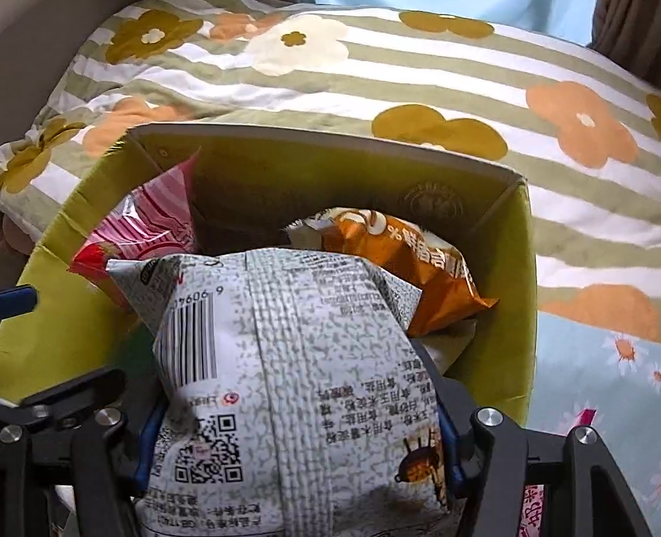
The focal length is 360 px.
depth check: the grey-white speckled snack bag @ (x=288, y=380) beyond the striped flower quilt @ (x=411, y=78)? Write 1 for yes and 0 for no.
0
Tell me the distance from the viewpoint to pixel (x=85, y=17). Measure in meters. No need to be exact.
0.76 meters
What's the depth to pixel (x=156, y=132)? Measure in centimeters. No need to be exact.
24 centimeters
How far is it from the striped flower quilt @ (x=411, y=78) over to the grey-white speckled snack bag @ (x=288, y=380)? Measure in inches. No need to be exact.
31 inches
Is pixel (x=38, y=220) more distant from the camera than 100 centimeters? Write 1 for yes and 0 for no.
0
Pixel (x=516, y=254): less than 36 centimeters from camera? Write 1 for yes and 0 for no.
1
